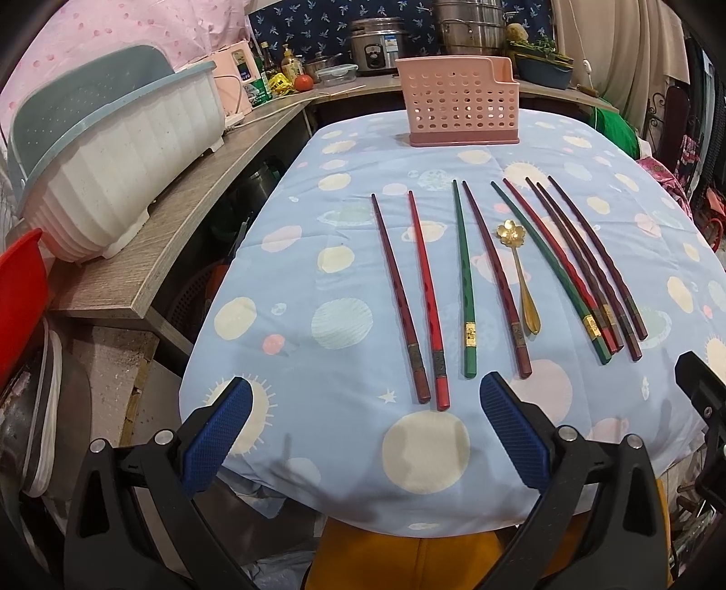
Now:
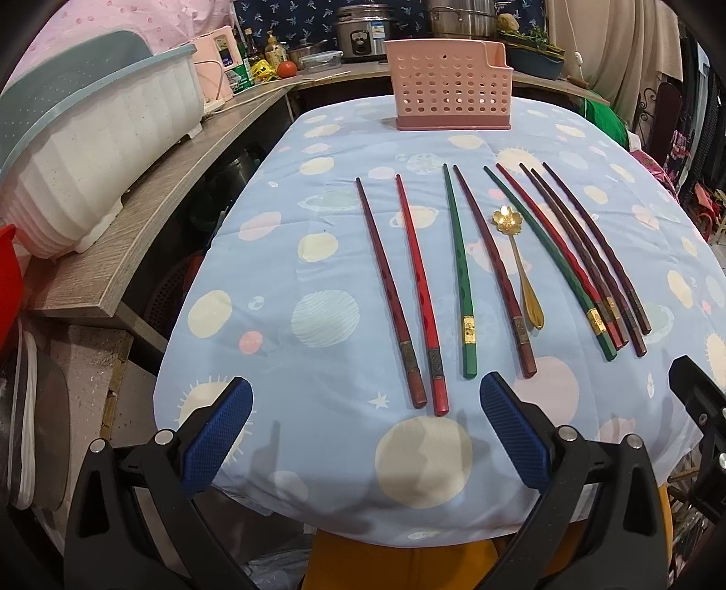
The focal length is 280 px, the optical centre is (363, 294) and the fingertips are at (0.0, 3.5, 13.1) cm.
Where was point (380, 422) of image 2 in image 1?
[387, 415]
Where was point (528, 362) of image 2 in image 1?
[524, 364]
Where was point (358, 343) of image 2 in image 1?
[368, 346]
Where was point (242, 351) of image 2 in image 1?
[265, 351]
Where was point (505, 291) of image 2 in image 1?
[505, 300]
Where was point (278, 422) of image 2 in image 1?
[294, 415]
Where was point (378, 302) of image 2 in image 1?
[389, 309]
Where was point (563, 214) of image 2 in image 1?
[565, 226]
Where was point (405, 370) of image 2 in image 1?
[412, 369]
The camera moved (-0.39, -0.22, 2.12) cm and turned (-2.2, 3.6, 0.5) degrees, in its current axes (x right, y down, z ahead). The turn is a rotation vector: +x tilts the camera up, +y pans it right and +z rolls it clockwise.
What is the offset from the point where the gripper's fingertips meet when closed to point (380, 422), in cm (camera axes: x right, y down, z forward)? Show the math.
In image 1: (387, 415)
Lens distortion: small
With the camera's turn undone = (387, 415) rotated by (2.2, -3.6, -0.5) degrees = (370, 402)
Disparity in y = 402 - 422 = -20 px
Pixels from centre = 402 - 294 = 108 px
Depth = (focal length * move down - pixels from centre * move ahead) / disparity = (280 * (-0.22) - 108 * 2.12) / (-20) = (-61.6 - 228.96) / (-20) = -290.56 / (-20) = 14.5 cm
Right of the camera: about 0.9 cm
Down from the camera: about 7.2 cm
Offset = (right, down, depth) - fingertips = (0.9, 7.2, 14.5) - (0.0, 3.5, 13.1) = (0.9, 3.7, 1.4) cm
Would the fingertips close on that exact spot? no
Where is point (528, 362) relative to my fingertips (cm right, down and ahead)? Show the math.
In image 1: (524, 364)
Lens distortion: large, but it mostly cancels out here
With the camera's turn undone = (524, 364) rotated by (2.2, -3.6, -0.5) degrees = (501, 349)
Disparity in x = 501 - 528 = -27 px
Pixels from centre = 501 - 363 = 138 px
Depth = (focal length * move right - pixels from centre * move ahead) / disparity = (280 * (-0.39) - 138 * 2.12) / (-27) = (-109.2 - 292.56) / (-27) = -401.76 / (-27) = 14.9 cm
Right of the camera: about 10.3 cm
Down from the camera: about 4.3 cm
Offset = (right, down, depth) - fingertips = (10.3, 4.3, 14.9) - (0.0, 3.5, 13.1) = (10.3, 0.8, 1.8) cm
Would the fingertips close on that exact spot? no
